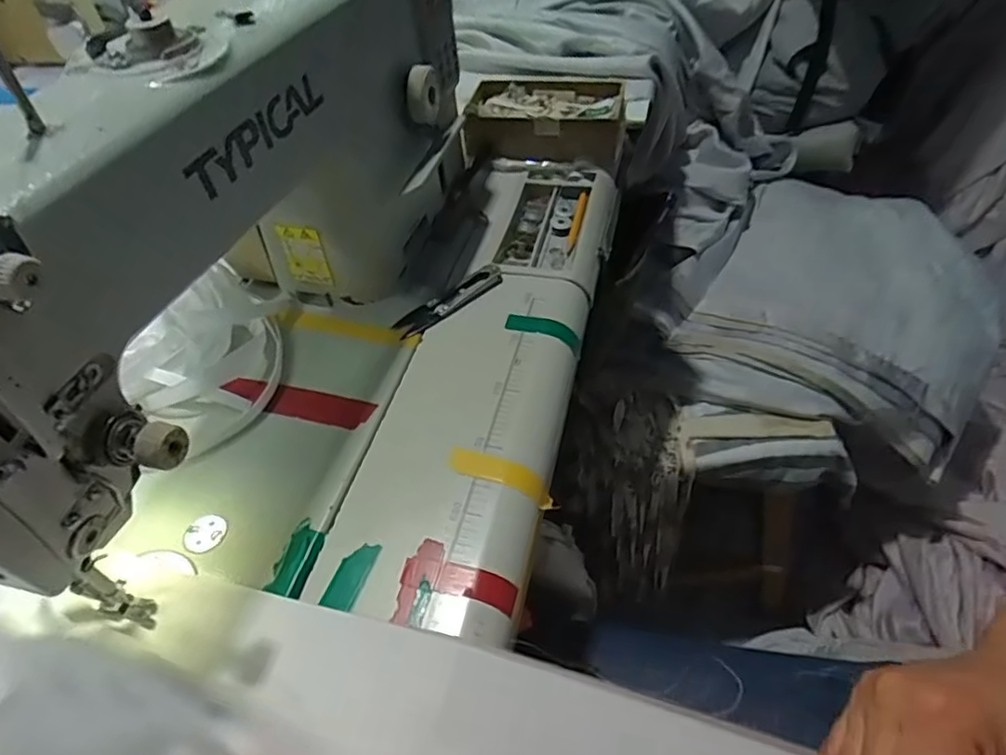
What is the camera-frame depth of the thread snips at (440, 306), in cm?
49.1
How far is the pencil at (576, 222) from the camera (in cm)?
57.5
